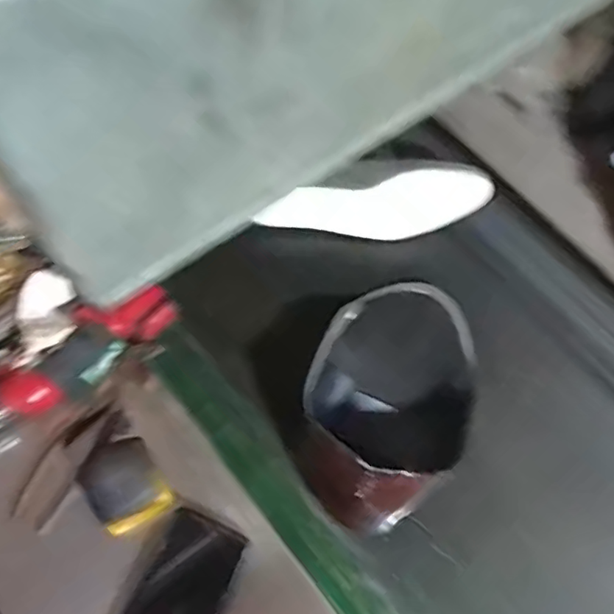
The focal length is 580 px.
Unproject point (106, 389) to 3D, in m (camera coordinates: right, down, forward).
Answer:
(-0.209, 0.085, 0.605)

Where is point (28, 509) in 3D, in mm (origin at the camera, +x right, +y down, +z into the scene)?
(-259, 188, 541)

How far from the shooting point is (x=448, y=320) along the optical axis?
66.4 centimetres

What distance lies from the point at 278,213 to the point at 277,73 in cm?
56.7

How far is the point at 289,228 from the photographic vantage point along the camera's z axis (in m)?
0.757

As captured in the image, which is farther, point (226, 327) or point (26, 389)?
point (226, 327)

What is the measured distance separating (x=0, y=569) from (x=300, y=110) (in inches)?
20.69

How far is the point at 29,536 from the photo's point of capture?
0.526m

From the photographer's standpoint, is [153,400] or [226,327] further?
[226,327]

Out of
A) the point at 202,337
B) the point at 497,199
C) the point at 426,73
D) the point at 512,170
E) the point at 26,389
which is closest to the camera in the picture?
the point at 426,73

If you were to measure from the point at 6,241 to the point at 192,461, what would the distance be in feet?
1.200

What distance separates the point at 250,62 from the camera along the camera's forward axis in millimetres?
150

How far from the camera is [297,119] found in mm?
201

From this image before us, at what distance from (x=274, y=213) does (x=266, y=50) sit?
581 millimetres

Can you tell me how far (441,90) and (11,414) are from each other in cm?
50.6

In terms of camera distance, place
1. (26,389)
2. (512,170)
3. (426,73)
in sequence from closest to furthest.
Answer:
(426,73) → (26,389) → (512,170)

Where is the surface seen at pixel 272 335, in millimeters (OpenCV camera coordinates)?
(-50, 40, 824)

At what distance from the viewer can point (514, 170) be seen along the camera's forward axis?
35.19 inches

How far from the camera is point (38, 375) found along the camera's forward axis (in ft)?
1.898

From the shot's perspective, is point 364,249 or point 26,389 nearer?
point 26,389

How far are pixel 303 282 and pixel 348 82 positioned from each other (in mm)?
595

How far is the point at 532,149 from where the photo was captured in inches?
34.39

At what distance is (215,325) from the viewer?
802mm
